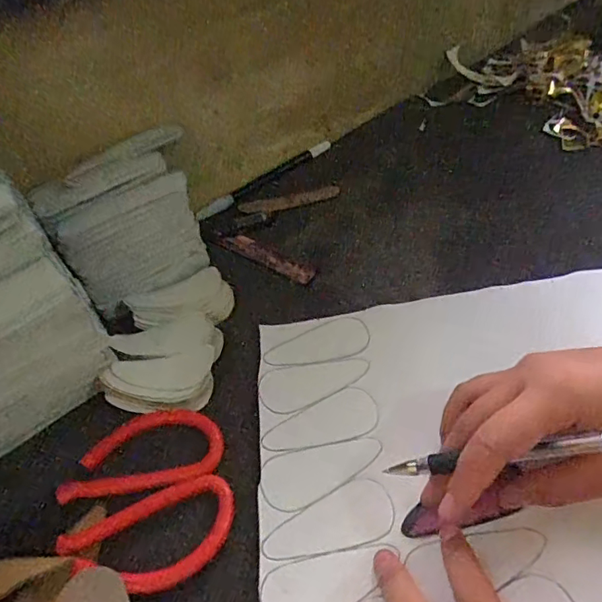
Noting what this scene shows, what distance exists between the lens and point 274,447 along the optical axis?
0.29 metres

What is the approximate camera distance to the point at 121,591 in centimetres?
24.7

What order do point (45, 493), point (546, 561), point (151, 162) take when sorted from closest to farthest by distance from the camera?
point (546, 561) → point (45, 493) → point (151, 162)

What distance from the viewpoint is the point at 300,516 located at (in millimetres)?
268

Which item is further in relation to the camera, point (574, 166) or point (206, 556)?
point (574, 166)

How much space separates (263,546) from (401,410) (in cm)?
11.0

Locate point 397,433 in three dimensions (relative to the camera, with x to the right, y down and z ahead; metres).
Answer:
(0.057, 0.078, 0.294)

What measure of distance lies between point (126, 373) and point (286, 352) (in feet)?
0.35

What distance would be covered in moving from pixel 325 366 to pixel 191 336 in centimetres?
9.7

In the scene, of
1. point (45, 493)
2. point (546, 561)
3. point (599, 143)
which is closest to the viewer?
point (546, 561)

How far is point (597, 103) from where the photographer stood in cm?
44.3

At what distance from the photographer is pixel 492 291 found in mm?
349

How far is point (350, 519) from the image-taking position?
0.27 m

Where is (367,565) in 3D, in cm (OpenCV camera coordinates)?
(3.4, 13.3, 25.1)

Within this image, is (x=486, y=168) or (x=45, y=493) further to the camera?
(x=486, y=168)

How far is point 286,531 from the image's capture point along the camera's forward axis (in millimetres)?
263

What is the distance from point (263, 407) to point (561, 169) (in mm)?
337

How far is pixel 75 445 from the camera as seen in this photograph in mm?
306

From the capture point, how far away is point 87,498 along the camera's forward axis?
285 mm

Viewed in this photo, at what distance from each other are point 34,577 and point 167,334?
6.25 inches

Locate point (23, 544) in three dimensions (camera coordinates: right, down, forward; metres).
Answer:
(-0.150, 0.131, 0.270)

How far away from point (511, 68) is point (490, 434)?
0.40m

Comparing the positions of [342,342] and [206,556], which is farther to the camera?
[342,342]
